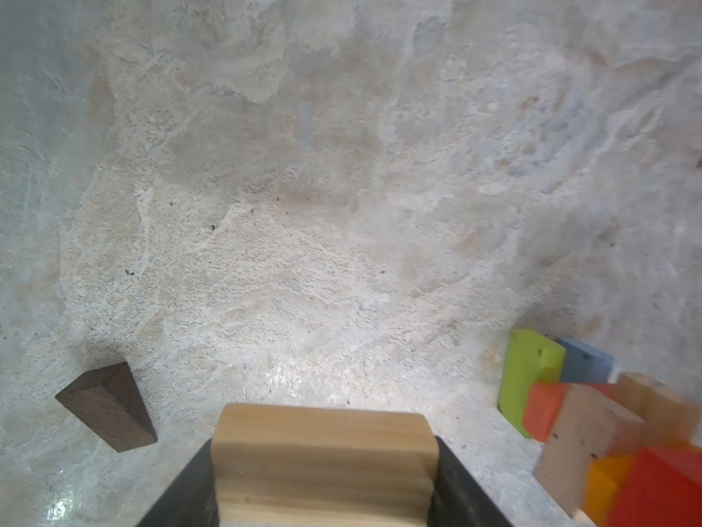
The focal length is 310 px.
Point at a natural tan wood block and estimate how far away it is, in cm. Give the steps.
Location: (596, 428)
Opposite edges: (554, 499), (614, 401)
Apparent size = √((614 − 554)² + (499 − 401)²) = 115 px
Real size ≈ 6.0 cm
Distance = focal length × real size / apparent size = 310 × 6.0 / 115 = 16.2 cm
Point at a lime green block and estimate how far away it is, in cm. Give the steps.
Location: (536, 356)
Opposite edges: (516, 428), (540, 334)
Apparent size = √((540 − 516)² + (428 − 334)²) = 97 px
Real size ≈ 6.2 cm
Distance = focal length × real size / apparent size = 310 × 6.2 / 97 = 19.8 cm
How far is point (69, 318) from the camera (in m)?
0.19
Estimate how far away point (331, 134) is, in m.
0.18
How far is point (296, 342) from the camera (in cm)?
20.7
